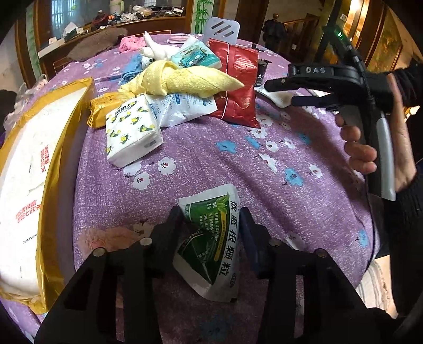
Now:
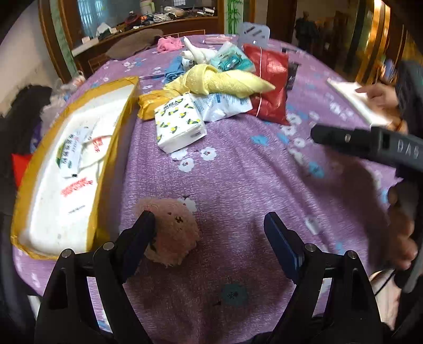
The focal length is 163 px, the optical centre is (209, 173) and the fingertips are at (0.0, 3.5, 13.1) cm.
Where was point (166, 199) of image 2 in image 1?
[115, 230]
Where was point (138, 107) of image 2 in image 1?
[89, 113]
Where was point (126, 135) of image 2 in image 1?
[74, 148]
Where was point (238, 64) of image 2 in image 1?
[202, 60]
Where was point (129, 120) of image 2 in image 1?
[78, 129]
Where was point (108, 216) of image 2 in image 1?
[58, 252]
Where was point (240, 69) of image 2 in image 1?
[204, 65]
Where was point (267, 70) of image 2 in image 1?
[234, 67]
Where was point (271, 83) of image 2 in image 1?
[239, 80]
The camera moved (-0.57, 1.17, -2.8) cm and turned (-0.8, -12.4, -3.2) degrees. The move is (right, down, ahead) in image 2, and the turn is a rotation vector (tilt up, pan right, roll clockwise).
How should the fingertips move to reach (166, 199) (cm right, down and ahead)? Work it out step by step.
Same point in image 1: (115, 230)
Lens distortion: too large to triangulate
Estimated depth ~ 13.1 cm
Right of the camera ~ -3.6 cm
Down from the camera ~ 2.2 cm
Offset = (right, down, depth) - fingertips = (-3.6, 2.2, 13.1) - (0.0, 3.5, 13.1) = (-3.6, -1.3, 0.0) cm
Would the fingertips close on that exact spot? maybe
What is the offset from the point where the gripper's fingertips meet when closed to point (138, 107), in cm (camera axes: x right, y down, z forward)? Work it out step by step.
Same point in image 1: (89, 113)
Lens distortion: too large to triangulate
Estimated depth ~ 22.2 cm
Right of the camera ~ -11.1 cm
Down from the camera ~ -10.3 cm
Offset = (right, down, depth) - fingertips = (-11.1, -10.3, 22.2) - (0.0, 3.5, 13.1) = (-11.1, -13.8, 9.1) cm
Would the fingertips close on that exact spot? no
